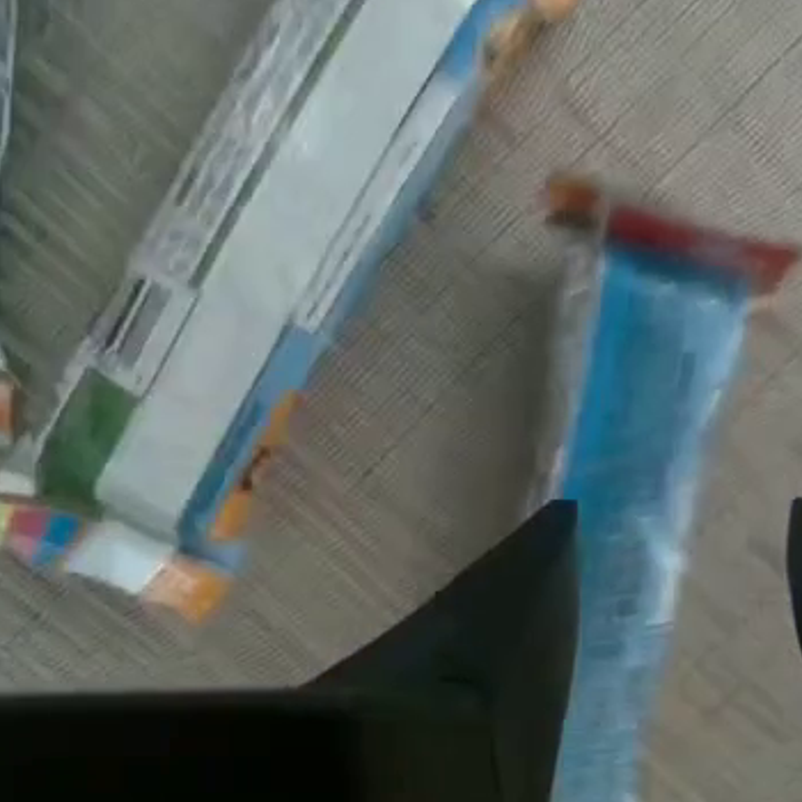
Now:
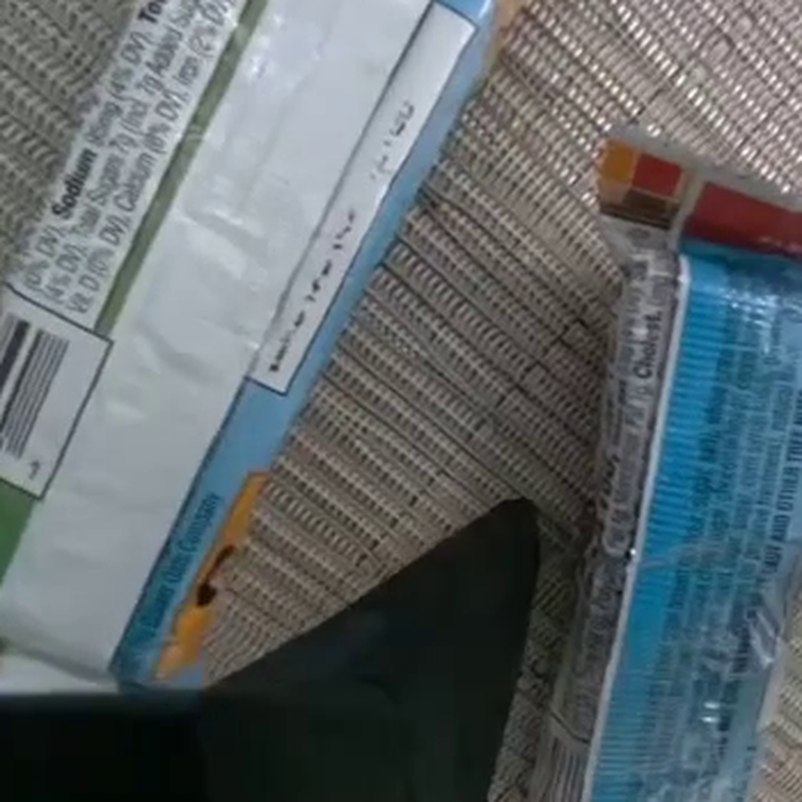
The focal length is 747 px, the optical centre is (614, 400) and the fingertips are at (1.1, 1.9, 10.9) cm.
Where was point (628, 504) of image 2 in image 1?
[557, 433]
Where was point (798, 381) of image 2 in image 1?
[683, 346]
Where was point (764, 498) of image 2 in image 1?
[658, 431]
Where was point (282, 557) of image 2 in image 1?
[303, 472]
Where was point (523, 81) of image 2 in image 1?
[498, 129]
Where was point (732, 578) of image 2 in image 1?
[634, 492]
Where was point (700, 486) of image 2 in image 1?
[610, 421]
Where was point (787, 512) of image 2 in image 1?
[675, 442]
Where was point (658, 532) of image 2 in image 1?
[576, 451]
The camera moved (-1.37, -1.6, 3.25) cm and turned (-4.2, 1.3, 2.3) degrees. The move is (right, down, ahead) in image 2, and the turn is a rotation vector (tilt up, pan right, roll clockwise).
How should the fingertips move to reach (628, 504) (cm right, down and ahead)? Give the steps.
In image 1: (557, 433)
Lens distortion: small
Corrected for the turn = (557, 433) rotated by (4.2, -1.3, -2.3) degrees = (540, 381)
Shift in y = 381 - 504 = -123 px
Pixels from centre = 381 - 400 = -19 px
Depth = (focal length * move down - pixels from centre * move ahead) / shift = (747 * (-1.6) - (-19) * 3.25) / (-123) = (-1195.2 - (-61.75)) / (-123) = -1133.45 / (-123) = 9.2 cm
Right of the camera = (x - centre x) * depth / focal length = (628 - 614) * 9.2 / 747 = 0.2 cm
Down from the camera = (y - centre y) * depth / focal length = (504 - 400) * 9.2 / 747 = 1.3 cm
Offset = (right, down, depth) - fingertips = (0.2, 1.3, 9.2) - (1.1, 1.9, 10.9) = (-0.9, -0.6, -1.7) cm
Would the fingertips close on that exact spot? maybe
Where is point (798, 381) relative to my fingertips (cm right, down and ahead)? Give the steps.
In image 1: (683, 346)
Lens distortion: small
Corrected for the turn = (683, 346) rotated by (4.2, -1.3, -2.3) degrees = (663, 288)
Shift in x = 663 - 798 = -135 px
Pixels from centre = 663 - 614 = 49 px
Depth = (focal length * move right - pixels from centre * move ahead) / shift = (747 * (-1.37) - 49 * 3.25) / (-135) = (-1023.39 - 159.25) / (-135) = -1182.64 / (-135) = 8.8 cm
Right of the camera = (x - centre x) * depth / focal length = (798 - 614) * 8.8 / 747 = 2.2 cm
Down from the camera = (y - centre y) * depth / focal length = (381 - 400) * 8.8 / 747 = -0.2 cm
Offset = (right, down, depth) - fingertips = (2.2, -0.2, 8.8) - (1.1, 1.9, 10.9) = (1.1, -2.1, -2.1) cm
Would the fingertips close on that exact spot? no
